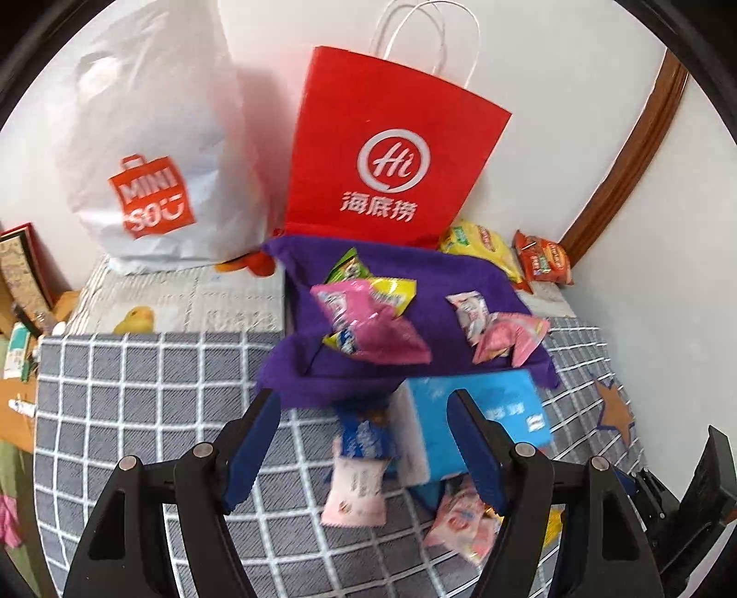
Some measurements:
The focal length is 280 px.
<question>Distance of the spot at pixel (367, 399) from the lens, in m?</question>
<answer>The depth is 0.247 m.</answer>
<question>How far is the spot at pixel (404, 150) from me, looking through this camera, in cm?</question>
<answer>Its depth is about 27.9 cm.</answer>
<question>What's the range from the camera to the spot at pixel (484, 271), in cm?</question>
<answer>It's about 42.1 cm away.</answer>
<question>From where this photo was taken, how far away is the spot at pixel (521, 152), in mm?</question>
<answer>Maybe 392 mm.</answer>
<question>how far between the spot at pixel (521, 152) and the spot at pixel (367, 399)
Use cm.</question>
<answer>The distance is about 49.4 cm.</answer>
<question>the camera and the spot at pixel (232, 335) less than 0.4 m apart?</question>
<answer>Yes.</answer>
